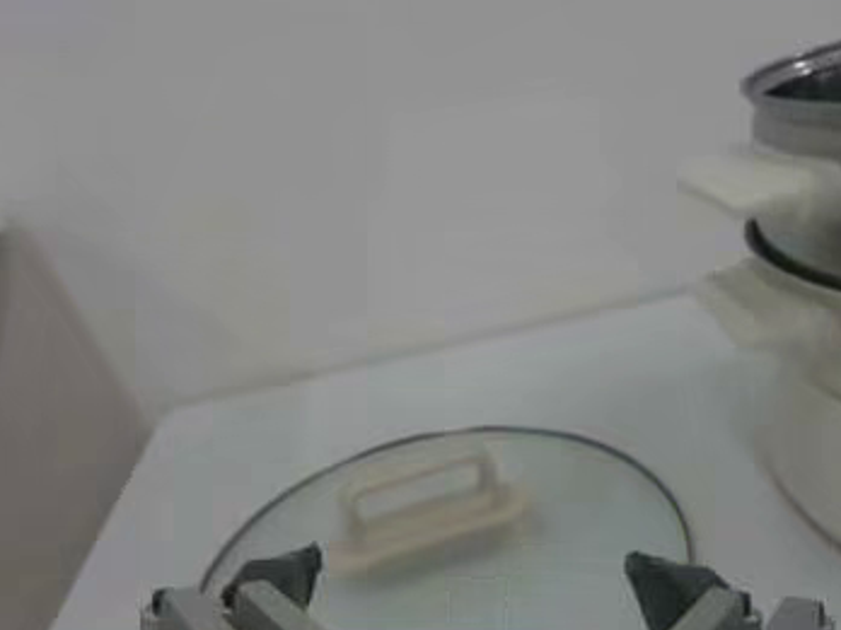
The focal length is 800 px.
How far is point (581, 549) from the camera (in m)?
0.44
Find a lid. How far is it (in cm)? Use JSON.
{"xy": [474, 525], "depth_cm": 43.6}
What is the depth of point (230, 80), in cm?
61.6
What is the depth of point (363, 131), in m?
0.64
